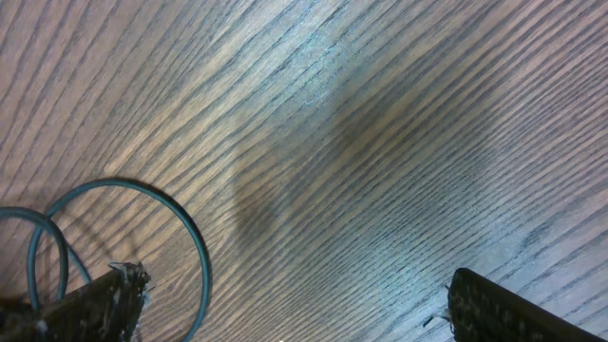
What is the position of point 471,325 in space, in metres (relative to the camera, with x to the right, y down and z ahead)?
(0.046, 0.042, 0.083)

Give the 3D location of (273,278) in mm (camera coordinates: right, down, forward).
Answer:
(-16, 60, 170)

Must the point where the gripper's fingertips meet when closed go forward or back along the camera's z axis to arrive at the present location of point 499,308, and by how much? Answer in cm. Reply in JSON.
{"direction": "back", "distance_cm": 2.3}

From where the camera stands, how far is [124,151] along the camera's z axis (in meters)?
0.166

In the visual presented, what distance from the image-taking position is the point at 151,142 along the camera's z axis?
16.2 centimetres

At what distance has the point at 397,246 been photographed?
0.154m

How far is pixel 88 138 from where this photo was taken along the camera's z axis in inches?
6.59

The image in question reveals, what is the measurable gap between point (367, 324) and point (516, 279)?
78 mm

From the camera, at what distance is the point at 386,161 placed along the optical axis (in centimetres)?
14.4

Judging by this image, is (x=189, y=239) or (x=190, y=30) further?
(x=189, y=239)

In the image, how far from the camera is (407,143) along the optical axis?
0.140 meters

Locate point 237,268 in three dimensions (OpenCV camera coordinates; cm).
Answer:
(-3.5, 5.5, 17.2)

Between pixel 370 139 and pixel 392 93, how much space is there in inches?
0.88

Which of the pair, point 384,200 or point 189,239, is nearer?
point 384,200

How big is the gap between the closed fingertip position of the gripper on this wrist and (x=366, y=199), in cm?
6.7

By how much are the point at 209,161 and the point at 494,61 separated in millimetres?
137

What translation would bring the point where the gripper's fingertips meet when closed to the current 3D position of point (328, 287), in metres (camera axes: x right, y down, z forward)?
(0.015, 0.029, 0.071)

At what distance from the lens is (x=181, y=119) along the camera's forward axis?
0.155 meters

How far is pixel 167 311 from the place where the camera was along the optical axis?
0.621 feet

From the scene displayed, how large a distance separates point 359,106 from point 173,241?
12.6 centimetres

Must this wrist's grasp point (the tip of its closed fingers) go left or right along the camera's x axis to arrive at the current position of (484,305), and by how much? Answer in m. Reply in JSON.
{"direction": "right", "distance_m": 0.046}

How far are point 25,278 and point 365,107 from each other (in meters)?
0.242

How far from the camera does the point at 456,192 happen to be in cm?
14.2

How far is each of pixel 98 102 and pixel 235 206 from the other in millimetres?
91

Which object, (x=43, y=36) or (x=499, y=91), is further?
(x=43, y=36)
